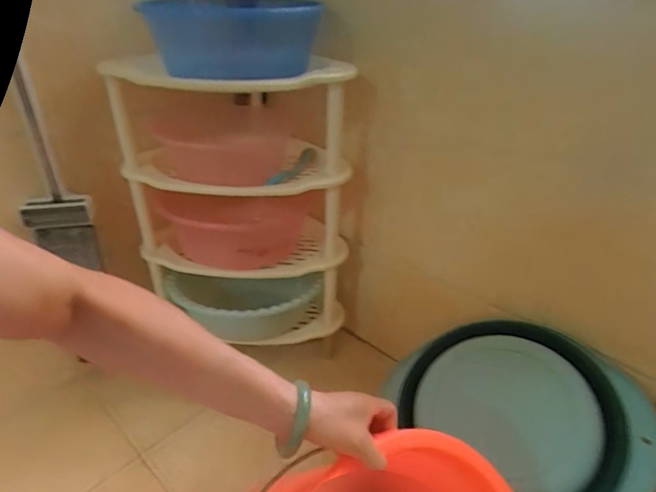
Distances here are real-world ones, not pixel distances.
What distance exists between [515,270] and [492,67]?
0.479 m

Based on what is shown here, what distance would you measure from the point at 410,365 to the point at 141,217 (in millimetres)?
634

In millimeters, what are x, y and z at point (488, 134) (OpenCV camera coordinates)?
(233, -162, 638)

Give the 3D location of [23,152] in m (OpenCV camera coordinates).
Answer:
(-0.553, -0.169, 0.799)

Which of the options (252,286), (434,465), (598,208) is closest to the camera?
(434,465)

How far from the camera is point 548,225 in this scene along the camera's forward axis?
71.3 cm

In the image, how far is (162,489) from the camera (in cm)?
84.0

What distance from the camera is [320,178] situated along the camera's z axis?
0.856 meters

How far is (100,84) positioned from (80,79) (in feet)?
0.137

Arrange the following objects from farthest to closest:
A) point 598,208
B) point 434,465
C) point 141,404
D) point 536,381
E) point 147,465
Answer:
point 141,404 → point 147,465 → point 536,381 → point 598,208 → point 434,465

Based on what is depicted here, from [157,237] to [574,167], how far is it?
82.3cm

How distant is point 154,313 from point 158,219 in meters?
0.609

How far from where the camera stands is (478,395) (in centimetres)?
73.6

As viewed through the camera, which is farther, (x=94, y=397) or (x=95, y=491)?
(x=94, y=397)

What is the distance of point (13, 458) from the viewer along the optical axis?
870mm

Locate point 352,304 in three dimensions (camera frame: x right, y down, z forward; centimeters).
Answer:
(6.6, 16.0, 119.3)

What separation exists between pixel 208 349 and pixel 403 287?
28.92 inches

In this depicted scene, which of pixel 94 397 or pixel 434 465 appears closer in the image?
pixel 434 465

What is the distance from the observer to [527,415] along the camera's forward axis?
68.7 centimetres

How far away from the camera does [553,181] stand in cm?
63.3

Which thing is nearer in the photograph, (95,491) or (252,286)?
(95,491)

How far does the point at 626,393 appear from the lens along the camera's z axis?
2.215ft

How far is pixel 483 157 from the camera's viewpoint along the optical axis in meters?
0.705
